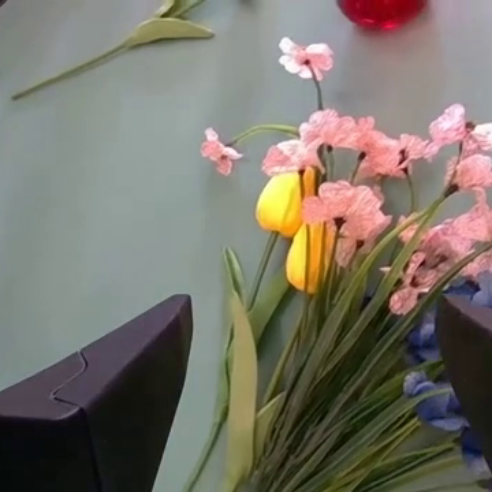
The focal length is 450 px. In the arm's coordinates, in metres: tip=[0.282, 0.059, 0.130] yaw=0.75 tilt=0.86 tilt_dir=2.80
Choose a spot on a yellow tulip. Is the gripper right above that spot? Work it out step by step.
Yellow tulip: pixel (302, 265)
Spot straight below the gripper: (420, 364)
Error right in the image ≈ -0.054 m
Error up in the image ≈ 0.052 m
Image right, in the arm's axes = (cos(yaw), sin(yaw)) = (cos(0.75), sin(0.75)) = (0.732, 0.682)
Image up, in the arm's axes = (-sin(yaw), cos(yaw)) = (-0.682, 0.732)
Move = error right × image right + error up × image up = -0.054 × (0.732, 0.682) + 0.052 × (-0.682, 0.732) = (-0.075, 0.001) m
New position = tip + move = (0.282, 0.059) + (-0.075, 0.001) = (0.207, 0.060) m
Distance to move = √((-0.075)² + 0.001²) = 0.075 m
Lined up (within 0.02 m)? 0.075 ≥ 0.02, so no
